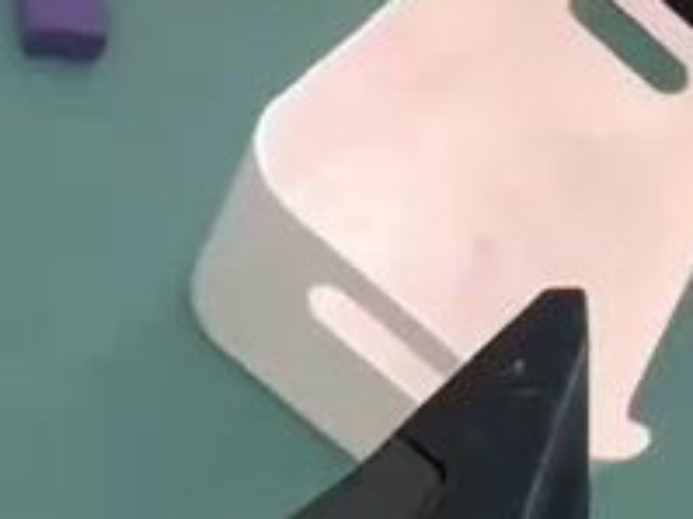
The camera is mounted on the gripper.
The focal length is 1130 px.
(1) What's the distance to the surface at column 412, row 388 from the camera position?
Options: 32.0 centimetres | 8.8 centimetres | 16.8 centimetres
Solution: 32.0 centimetres
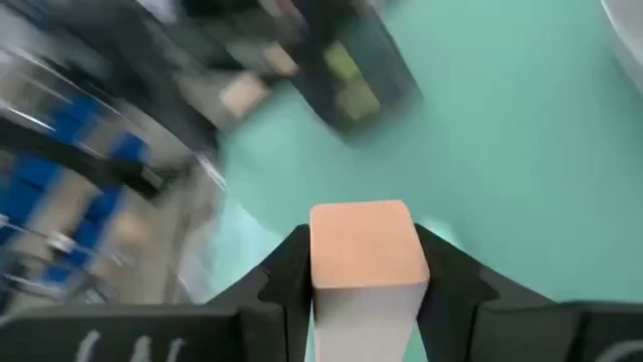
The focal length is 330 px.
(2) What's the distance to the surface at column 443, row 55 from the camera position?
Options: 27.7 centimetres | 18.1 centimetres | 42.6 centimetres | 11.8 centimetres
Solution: 42.6 centimetres
